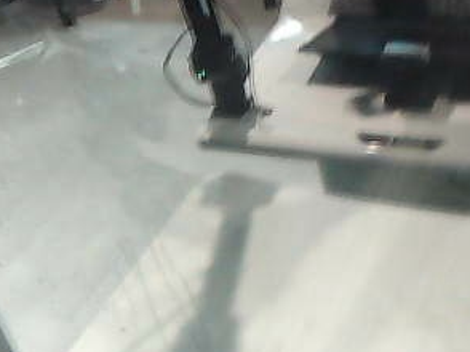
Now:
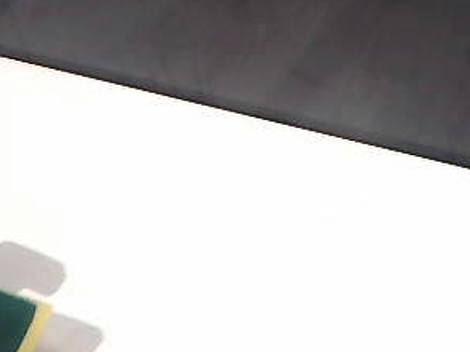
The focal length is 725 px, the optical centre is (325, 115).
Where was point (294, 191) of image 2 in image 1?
out of view
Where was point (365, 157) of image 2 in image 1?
out of view
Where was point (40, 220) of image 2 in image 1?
out of view
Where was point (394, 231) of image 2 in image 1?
out of view
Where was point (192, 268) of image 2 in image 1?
out of view
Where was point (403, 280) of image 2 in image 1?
out of view
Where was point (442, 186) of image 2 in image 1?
out of view
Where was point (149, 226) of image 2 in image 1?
out of view
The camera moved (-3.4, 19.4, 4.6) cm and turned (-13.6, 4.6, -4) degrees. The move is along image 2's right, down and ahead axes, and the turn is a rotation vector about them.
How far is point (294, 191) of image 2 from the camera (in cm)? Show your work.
Same point in image 1: out of view, so can't triangulate
Depth by eye ≈ 67.1 cm
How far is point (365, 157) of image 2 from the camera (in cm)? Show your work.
Same point in image 1: out of view, so can't triangulate
Depth by eye ≈ 69.9 cm
